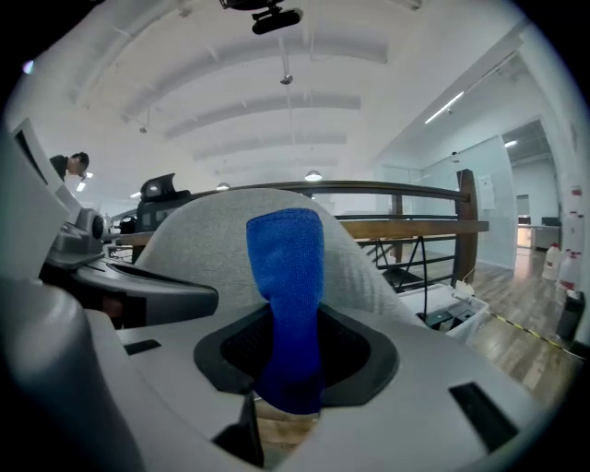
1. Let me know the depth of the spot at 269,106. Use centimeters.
253 centimeters.
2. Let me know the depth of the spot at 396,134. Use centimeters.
162 centimeters.
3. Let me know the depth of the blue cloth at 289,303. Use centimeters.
8 centimeters.
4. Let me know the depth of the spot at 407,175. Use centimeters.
308 centimeters.
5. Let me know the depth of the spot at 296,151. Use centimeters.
434 centimeters.
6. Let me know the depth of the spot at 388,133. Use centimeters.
180 centimeters.
